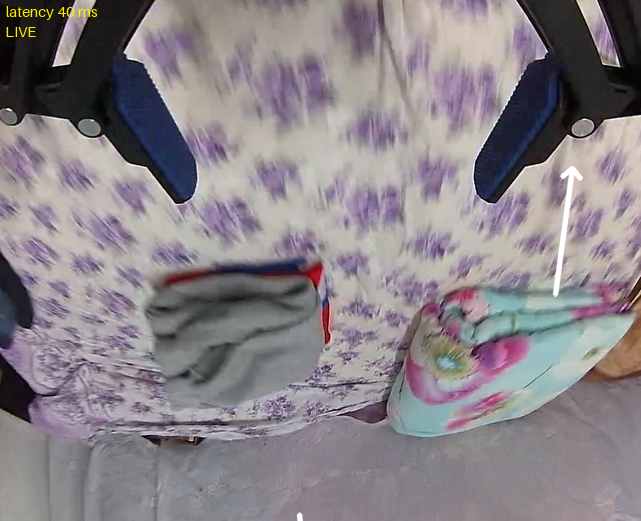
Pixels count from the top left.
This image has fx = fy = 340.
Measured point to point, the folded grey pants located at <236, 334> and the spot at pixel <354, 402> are 48 cm apart.
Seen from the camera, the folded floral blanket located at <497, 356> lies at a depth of 43 cm.
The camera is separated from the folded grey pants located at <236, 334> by 40 cm.
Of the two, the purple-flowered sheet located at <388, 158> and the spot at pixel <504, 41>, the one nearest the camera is the spot at pixel <504, 41>.
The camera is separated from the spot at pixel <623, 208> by 33 cm.
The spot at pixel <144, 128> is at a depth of 8 cm.
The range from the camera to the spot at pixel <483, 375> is 46 cm.
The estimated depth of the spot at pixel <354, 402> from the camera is 76 cm.
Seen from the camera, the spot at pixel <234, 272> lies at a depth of 44 cm.
